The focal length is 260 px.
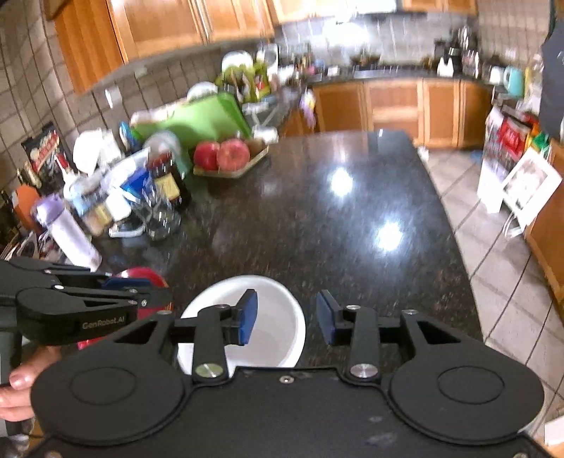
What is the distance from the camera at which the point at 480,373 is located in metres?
0.045

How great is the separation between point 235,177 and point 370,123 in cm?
221.9

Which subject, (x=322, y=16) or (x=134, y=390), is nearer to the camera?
(x=134, y=390)

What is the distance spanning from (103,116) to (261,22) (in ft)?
5.390

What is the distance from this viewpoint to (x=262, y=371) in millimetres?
58

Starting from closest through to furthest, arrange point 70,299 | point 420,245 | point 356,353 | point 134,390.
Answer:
1. point 134,390
2. point 356,353
3. point 70,299
4. point 420,245

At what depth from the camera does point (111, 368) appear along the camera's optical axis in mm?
49

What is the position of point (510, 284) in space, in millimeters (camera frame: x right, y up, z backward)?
(1343, -315, -1140)

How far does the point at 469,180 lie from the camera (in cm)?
192.9

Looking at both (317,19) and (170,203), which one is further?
(317,19)

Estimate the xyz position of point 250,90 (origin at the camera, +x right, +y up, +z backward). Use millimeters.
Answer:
(-277, 1067, -1753)

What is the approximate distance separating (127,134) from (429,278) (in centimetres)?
108.7

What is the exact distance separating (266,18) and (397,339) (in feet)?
8.781

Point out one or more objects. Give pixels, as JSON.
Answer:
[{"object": "plate", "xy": [147, 274]}, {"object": "bowl", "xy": [277, 316]}]

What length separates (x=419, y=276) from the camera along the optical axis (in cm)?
30.2

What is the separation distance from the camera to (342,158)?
0.569 meters

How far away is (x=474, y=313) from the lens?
0.240 m

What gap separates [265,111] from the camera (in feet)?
5.206
